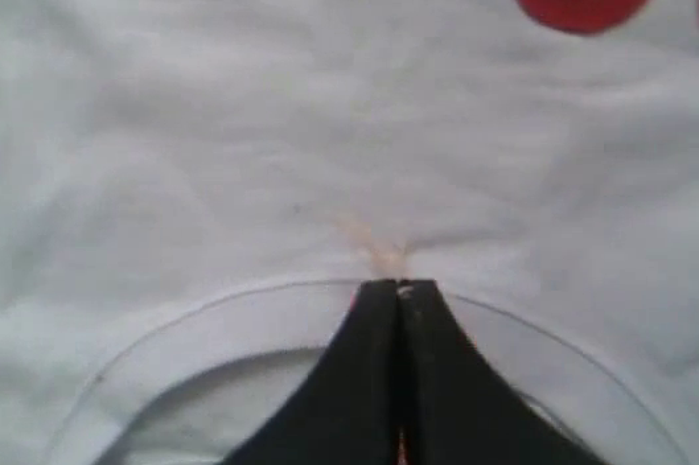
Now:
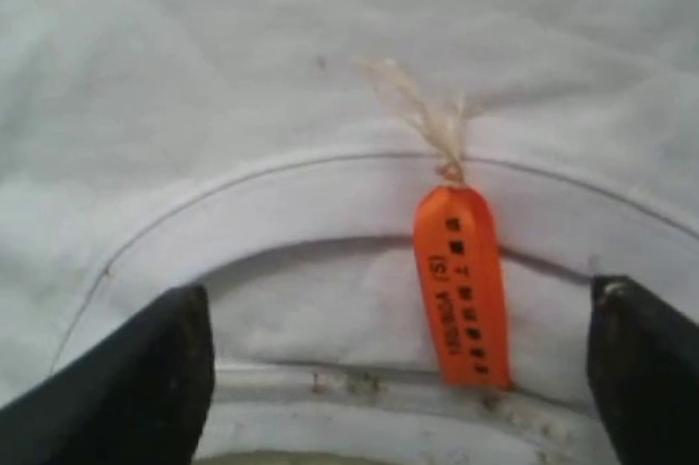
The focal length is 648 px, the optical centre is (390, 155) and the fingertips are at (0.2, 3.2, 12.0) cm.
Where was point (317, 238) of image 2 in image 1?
[282, 348]
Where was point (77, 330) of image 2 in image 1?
[69, 430]
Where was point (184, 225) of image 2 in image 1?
[171, 338]
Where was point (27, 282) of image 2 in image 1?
[25, 389]
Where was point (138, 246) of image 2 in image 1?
[129, 357]
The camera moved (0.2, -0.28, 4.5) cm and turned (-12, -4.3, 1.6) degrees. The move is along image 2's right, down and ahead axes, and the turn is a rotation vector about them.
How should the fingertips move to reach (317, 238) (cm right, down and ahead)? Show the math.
In image 1: (282, 348)
Lens distortion: small
With the camera's turn undone = (282, 348) rotated by (12, 4.3, -1.6) degrees = (338, 208)
Shift in y = 208 − 238 = -30 px
Pixels from centre = 208 − 155 = 53 px
Depth = (focal length × move down − pixels from centre × move ahead) ÷ shift = (648 × (-0.28) − 53 × 4.5) ÷ (-30) = (-181.44 − 238.5) ÷ (-30) = -419.94 ÷ (-30) = 14.0 cm
Right of the camera = (x − centre x) × depth ÷ focal length = (317 − 390) × 14.0 ÷ 648 = -1.6 cm
Down from the camera = (y − centre y) × depth ÷ focal length = (238 − 155) × 14.0 ÷ 648 = 1.8 cm
From the fingertips = (right, down, depth) − fingertips = (-1.6, 1.8, 14.0) − (0.2, 3.2, 12.0) = (-1.8, -1.4, 2.0) cm
Between the fingers? no
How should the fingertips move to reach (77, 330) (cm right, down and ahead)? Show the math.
In image 1: (69, 430)
Lens distortion: small
With the camera's turn undone = (69, 430) rotated by (12, 4.3, -1.6) degrees = (150, 282)
Shift in x = 150 − 77 = 73 px
Pixels from centre = 150 − 390 = -240 px
Depth = (focal length × move right − pixels from centre × move ahead) ÷ shift = (648 × 0.2 − (-240) × 4.5) ÷ 73 = (129.6 − (-1080)) ÷ 73 = 1209.6 ÷ 73 = 16.6 cm
Right of the camera = (x − centre x) × depth ÷ focal length = (77 − 390) × 16.6 ÷ 648 = -8.0 cm
Down from the camera = (y − centre y) × depth ÷ focal length = (330 − 155) × 16.6 ÷ 648 = 4.5 cm
From the fingertips = (right, down, depth) − fingertips = (-8.0, 4.5, 16.6) − (0.2, 3.2, 12.0) = (-8.2, 1.3, 4.6) cm
Between the fingers? no
